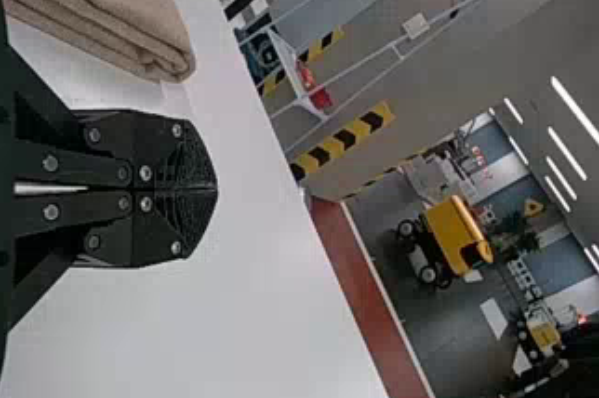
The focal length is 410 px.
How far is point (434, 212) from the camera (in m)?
4.162
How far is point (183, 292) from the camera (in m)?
0.309
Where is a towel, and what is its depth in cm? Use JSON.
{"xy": [101, 6], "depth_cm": 34.4}
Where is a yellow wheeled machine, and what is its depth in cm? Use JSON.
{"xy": [443, 238], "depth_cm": 404.8}
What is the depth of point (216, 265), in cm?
35.8
